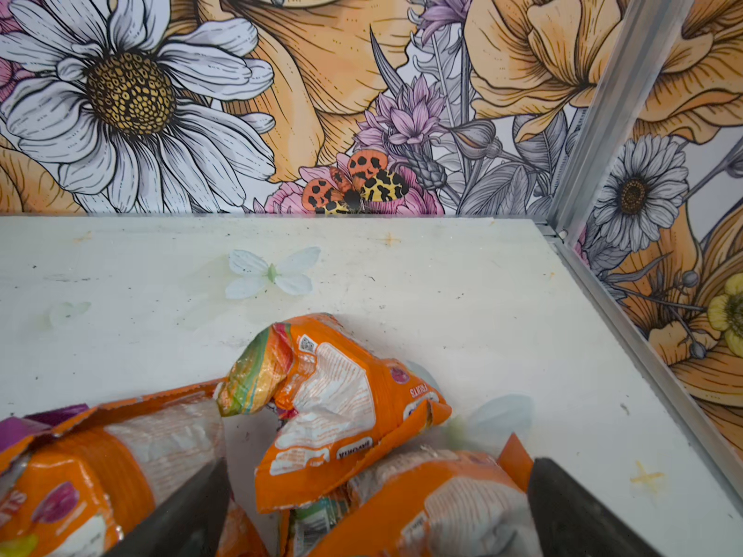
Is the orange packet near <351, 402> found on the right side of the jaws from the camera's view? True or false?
False.
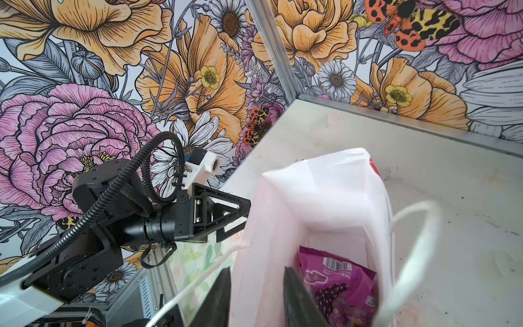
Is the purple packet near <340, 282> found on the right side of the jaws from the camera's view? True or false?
True.
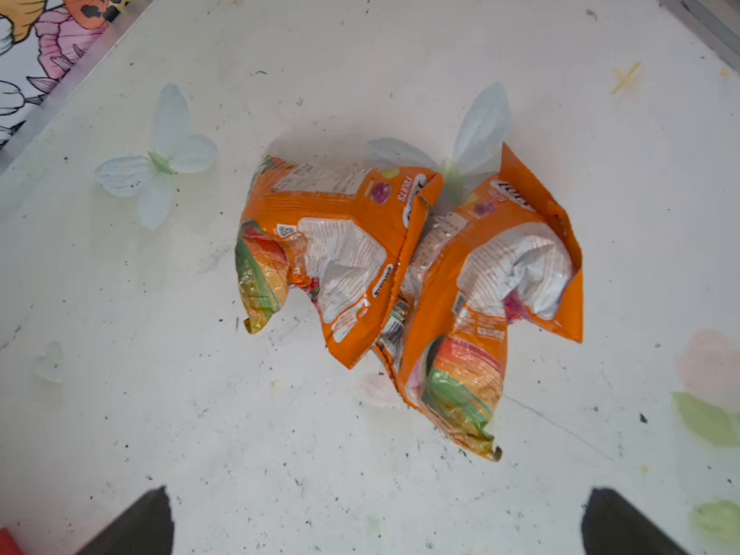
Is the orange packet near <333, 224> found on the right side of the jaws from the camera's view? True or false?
False.
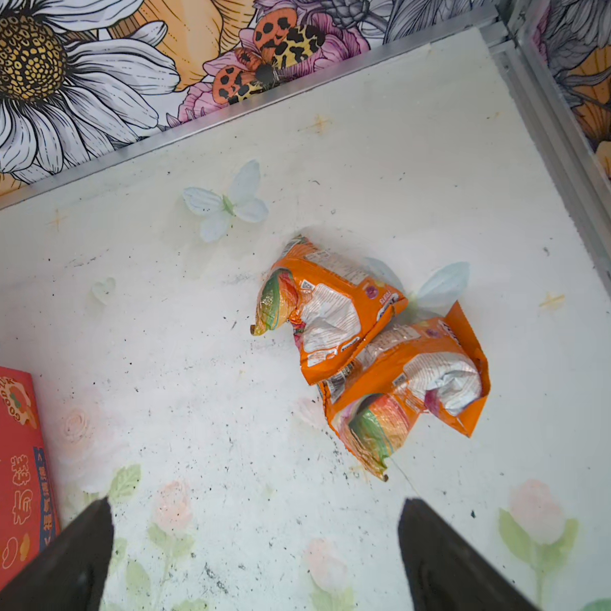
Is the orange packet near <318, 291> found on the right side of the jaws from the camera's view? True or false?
True.
